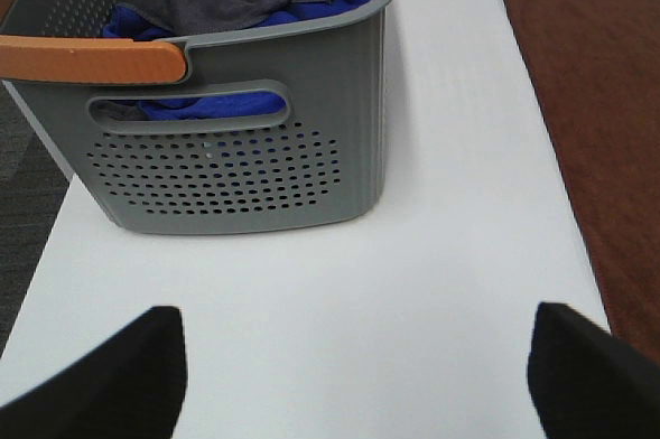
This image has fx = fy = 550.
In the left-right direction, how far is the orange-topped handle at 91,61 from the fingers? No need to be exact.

Best guess: 5 inches left.

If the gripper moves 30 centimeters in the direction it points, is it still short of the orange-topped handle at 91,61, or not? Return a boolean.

False

